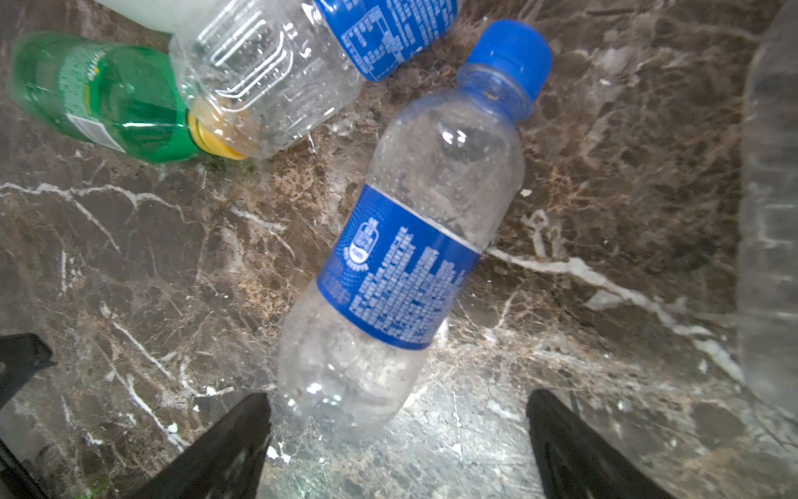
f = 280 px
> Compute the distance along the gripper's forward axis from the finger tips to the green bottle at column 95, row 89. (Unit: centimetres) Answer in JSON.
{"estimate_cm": 10.3}
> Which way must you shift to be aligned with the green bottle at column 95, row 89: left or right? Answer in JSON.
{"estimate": "left"}
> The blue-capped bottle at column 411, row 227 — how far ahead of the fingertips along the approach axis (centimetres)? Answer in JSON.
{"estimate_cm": 2.4}
